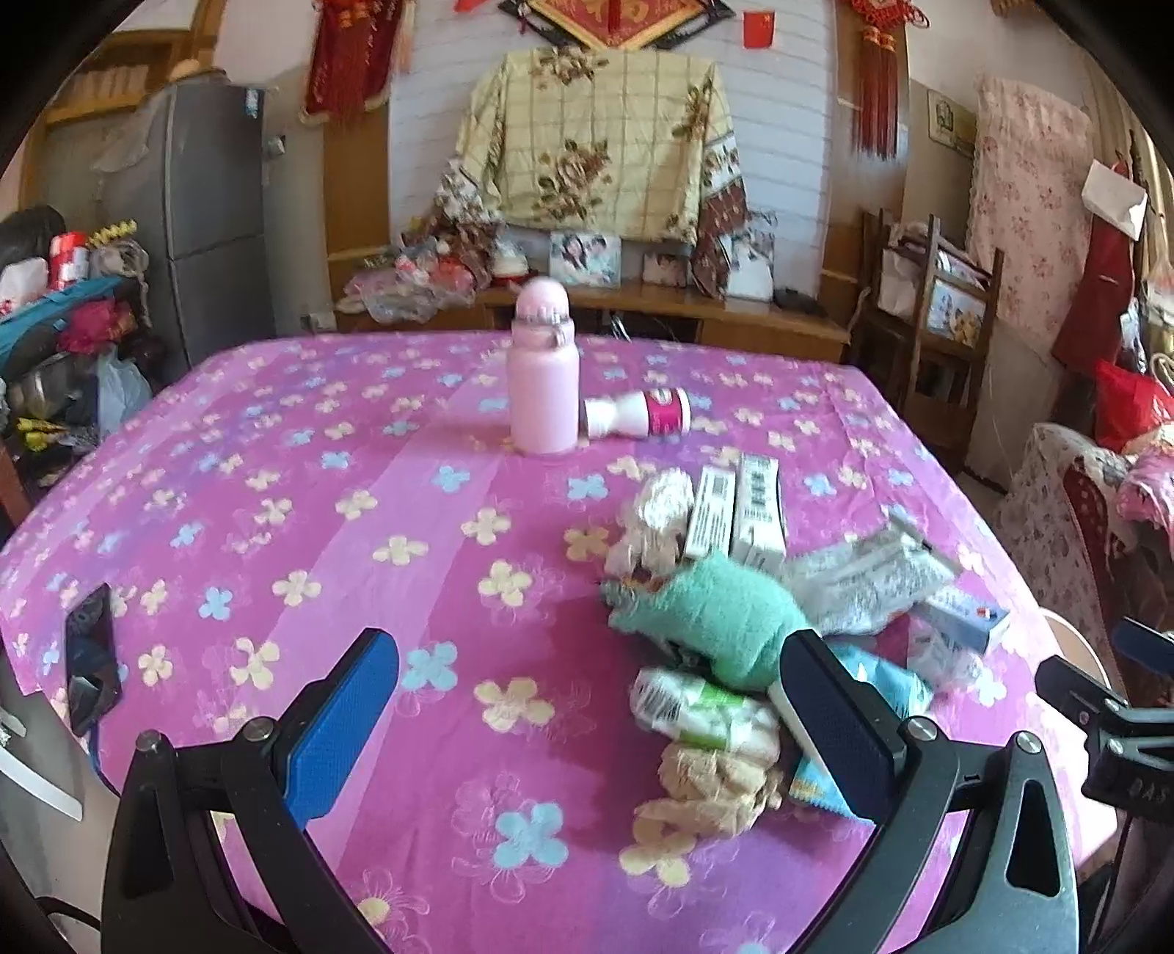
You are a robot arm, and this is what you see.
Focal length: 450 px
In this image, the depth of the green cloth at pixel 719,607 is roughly 20.6 centimeters.
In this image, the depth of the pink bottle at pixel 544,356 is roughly 38.4 centimeters.
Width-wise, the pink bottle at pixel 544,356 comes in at 6.6 centimeters.
